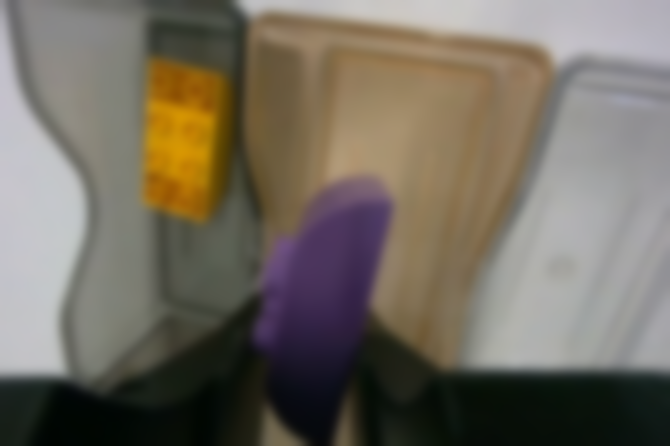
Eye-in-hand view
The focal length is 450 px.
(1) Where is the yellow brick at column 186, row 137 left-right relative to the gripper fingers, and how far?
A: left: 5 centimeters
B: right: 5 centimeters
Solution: A
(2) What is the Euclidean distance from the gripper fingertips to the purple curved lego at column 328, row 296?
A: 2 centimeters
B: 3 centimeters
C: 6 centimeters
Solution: C
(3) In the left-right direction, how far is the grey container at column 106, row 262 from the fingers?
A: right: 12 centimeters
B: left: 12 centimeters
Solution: B
